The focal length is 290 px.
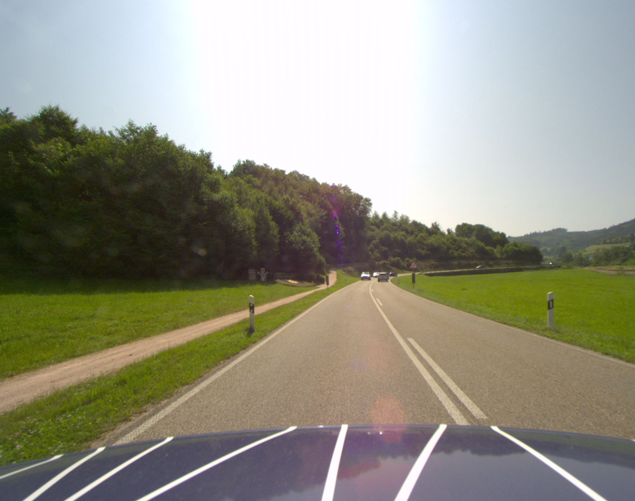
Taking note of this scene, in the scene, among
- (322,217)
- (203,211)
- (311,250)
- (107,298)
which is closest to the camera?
(107,298)

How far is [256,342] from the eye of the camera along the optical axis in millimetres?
7442

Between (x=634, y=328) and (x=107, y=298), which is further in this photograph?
(x=107, y=298)

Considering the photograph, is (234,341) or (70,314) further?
(70,314)

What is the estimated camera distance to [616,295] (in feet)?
59.3

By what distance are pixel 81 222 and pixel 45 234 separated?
3.32 metres

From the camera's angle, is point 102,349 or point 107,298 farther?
point 107,298

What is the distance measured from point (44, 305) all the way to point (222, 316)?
899cm

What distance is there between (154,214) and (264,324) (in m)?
28.4

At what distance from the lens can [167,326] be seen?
10.2 meters

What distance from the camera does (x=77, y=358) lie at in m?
6.81

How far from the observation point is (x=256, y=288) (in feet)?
101

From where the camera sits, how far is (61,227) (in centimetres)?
2423

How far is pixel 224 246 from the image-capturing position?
33925 millimetres

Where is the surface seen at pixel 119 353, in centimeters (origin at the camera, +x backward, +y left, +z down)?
(-732, 475, 252)

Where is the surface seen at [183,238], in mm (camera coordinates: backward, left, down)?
(-30157, 12931, -1037)

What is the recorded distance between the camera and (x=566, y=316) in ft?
38.0

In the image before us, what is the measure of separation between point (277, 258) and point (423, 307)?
3631 centimetres

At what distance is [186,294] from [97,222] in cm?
1051

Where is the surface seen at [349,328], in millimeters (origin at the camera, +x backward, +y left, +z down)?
(-9068, -1061, 2515)

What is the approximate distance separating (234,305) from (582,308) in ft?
60.7

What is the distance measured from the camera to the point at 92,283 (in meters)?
24.1

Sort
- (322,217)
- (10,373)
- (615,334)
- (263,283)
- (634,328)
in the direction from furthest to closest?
(322,217) → (263,283) → (634,328) → (615,334) → (10,373)
